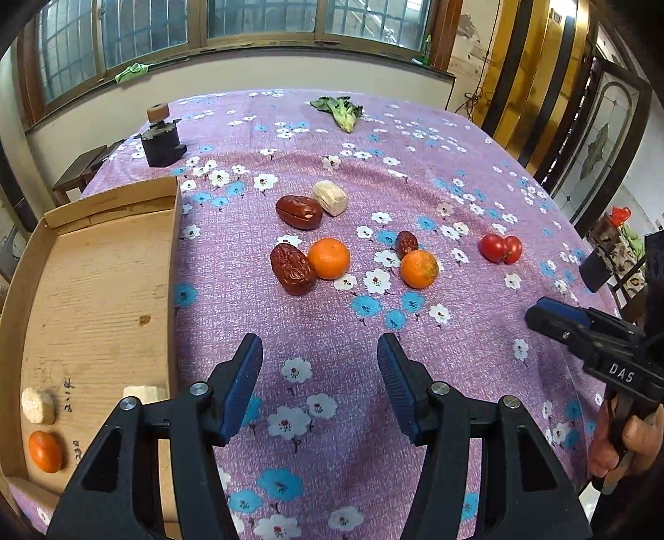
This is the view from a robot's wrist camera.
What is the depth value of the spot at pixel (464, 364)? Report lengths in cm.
The spot at pixel (464, 364) lies at roughly 17.0 cm from the camera.
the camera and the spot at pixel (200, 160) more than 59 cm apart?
no
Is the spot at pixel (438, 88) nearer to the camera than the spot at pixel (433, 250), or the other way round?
In the depth comparison of the spot at pixel (433, 250) and the spot at pixel (438, 88), the closer one is the spot at pixel (433, 250).
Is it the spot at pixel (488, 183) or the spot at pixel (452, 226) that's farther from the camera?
In this photo, of the spot at pixel (488, 183) and the spot at pixel (452, 226), the more distant one is the spot at pixel (488, 183).
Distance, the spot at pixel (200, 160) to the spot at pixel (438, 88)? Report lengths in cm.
The estimated distance from the spot at pixel (438, 88) to the spot at pixel (200, 160) is 144.8 cm.
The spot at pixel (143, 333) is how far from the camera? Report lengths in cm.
The depth of the spot at pixel (143, 333) is 15.7 cm.
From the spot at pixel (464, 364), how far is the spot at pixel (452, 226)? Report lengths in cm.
In the real scene, the spot at pixel (464, 364) and the spot at pixel (452, 226) are separated by 16.6 cm, point to point.
